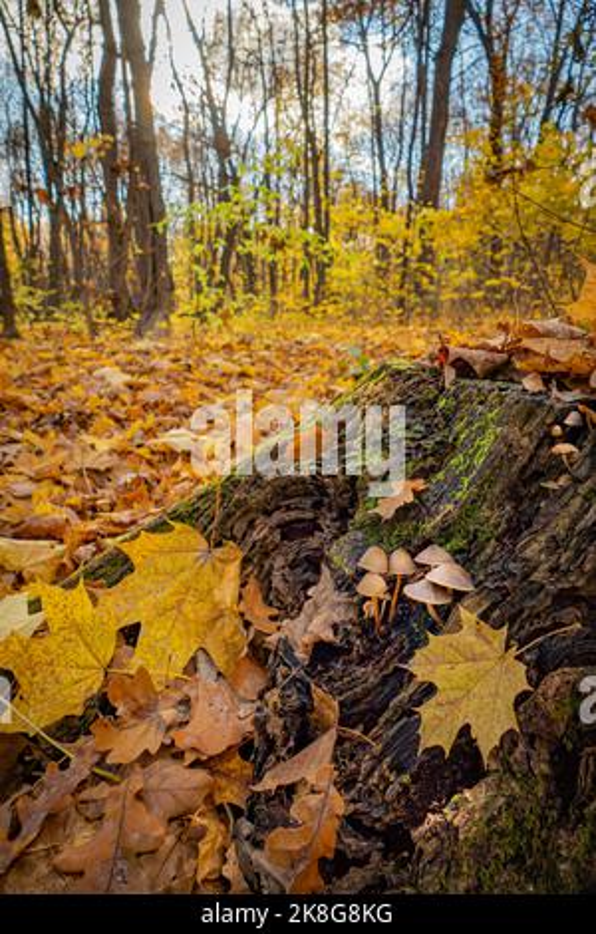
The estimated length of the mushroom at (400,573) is 0.046 meters.
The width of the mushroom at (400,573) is 0.016 meters.
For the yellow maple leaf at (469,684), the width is 0.074 meters.
